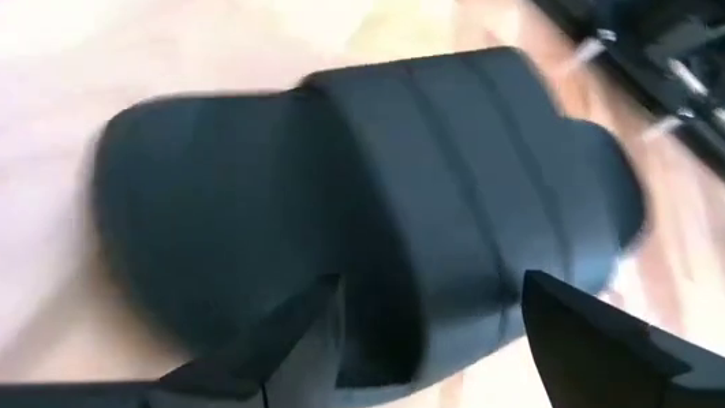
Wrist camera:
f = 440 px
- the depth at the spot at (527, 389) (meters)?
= 0.164
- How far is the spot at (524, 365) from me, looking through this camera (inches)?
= 6.6
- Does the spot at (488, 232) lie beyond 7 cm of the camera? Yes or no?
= Yes.
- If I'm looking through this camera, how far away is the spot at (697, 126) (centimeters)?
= 39.3
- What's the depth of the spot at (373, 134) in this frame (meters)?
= 0.102
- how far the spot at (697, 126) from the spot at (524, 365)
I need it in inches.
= 14.3
